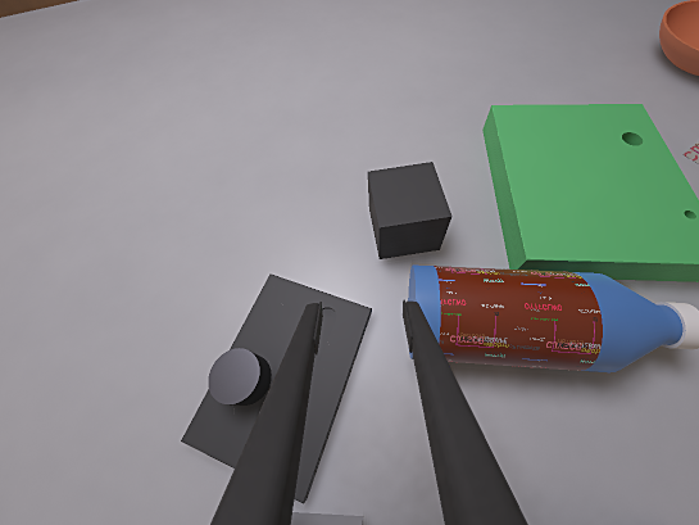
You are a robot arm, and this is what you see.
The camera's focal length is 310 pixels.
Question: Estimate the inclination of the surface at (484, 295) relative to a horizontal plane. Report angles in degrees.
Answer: 4°

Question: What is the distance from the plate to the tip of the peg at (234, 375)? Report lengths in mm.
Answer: 26 mm

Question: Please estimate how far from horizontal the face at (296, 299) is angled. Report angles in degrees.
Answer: 0°

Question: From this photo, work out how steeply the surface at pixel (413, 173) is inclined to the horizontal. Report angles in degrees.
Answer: 0°

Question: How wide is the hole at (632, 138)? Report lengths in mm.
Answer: 18 mm

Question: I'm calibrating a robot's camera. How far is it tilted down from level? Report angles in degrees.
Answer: 65°

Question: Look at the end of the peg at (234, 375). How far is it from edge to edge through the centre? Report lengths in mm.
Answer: 34 mm

